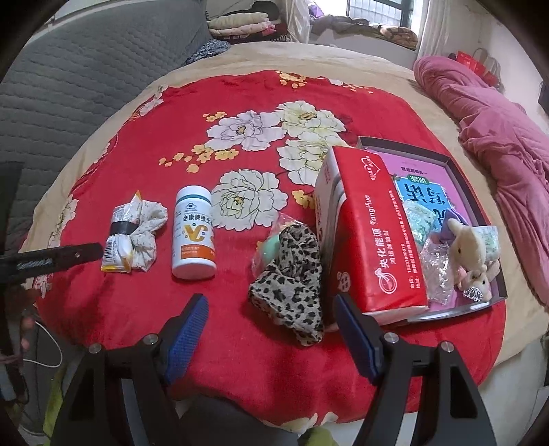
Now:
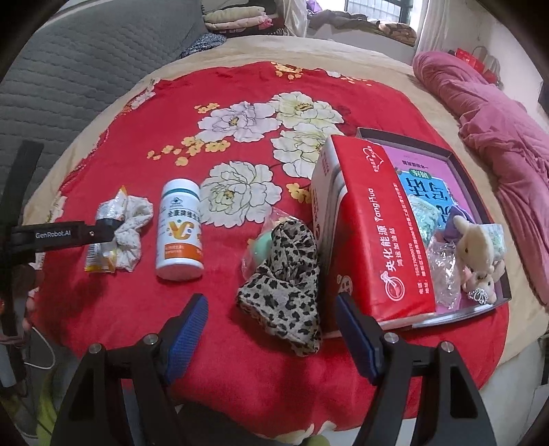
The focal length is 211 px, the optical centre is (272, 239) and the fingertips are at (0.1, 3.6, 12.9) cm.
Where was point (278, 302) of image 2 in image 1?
[285, 296]
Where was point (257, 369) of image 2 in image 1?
[265, 359]
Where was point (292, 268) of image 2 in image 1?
[297, 266]
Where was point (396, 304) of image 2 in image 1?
[389, 297]
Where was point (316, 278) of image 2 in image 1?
[319, 275]
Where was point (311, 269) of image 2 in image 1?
[314, 267]
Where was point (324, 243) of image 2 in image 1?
[326, 245]
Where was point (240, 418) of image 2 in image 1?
[247, 406]
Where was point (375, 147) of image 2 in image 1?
[373, 156]
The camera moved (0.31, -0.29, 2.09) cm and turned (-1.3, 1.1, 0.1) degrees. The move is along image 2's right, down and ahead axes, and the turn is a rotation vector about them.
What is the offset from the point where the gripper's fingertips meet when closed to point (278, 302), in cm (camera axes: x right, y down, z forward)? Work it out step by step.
In image 1: (285, 296)
Lens distortion: too large to triangulate
Estimated depth ≈ 13.9 cm
Right of the camera = (x - centre x) × depth / focal length = (278 - 272) × 13.9 / 211 = 0.4 cm
Down from the camera = (y - centre y) × depth / focal length = (302 - 239) × 13.9 / 211 = 4.2 cm
Offset = (right, down, depth) - fingertips = (0.4, 4.2, 13.9) - (0.1, 3.6, 12.9) = (0.3, 0.6, 1.0) cm
Would closing now pinch that exact spot? maybe
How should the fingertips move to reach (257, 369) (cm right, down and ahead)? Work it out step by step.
In image 1: (265, 359)
Lens distortion: too large to triangulate
Estimated depth ≈ 14.4 cm
Right of the camera ≈ -1.2 cm
Down from the camera ≈ 10.3 cm
Offset = (right, down, depth) - fingertips = (-1.2, 10.3, 14.4) - (0.1, 3.6, 12.9) = (-1.3, 6.7, 1.5) cm
Would closing now pinch that exact spot? no
